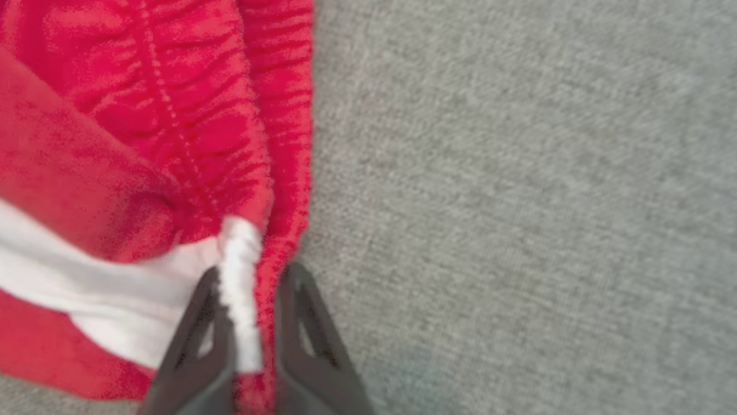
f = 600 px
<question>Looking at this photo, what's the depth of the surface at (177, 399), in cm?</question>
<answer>Roughly 6.7 centimeters</answer>
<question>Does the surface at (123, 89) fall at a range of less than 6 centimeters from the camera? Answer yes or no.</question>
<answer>No</answer>
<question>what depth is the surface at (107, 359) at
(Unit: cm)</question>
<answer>Roughly 9.5 centimeters</answer>
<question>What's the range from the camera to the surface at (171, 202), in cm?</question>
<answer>Roughly 9.6 centimeters</answer>
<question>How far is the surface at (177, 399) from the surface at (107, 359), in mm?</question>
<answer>Roughly 35 millimeters</answer>
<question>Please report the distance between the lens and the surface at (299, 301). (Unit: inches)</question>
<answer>Roughly 3.5 inches</answer>
